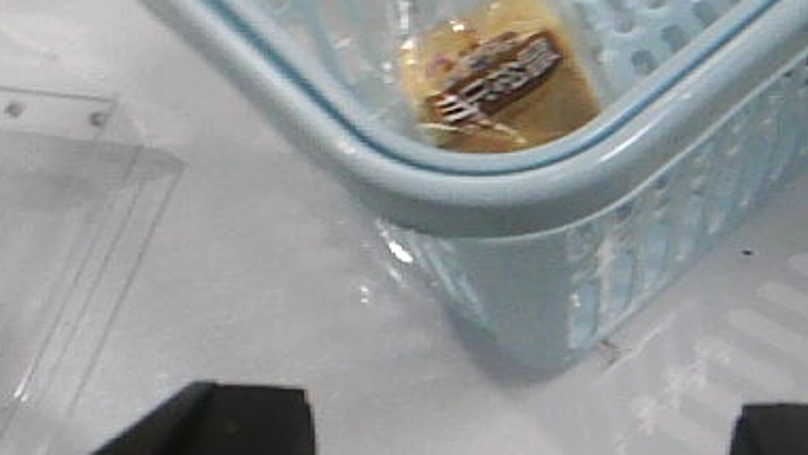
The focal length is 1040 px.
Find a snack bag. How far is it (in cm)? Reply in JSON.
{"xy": [494, 79], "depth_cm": 41.1}
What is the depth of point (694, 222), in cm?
40.6
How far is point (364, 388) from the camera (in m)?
0.436
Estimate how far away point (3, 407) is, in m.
0.447
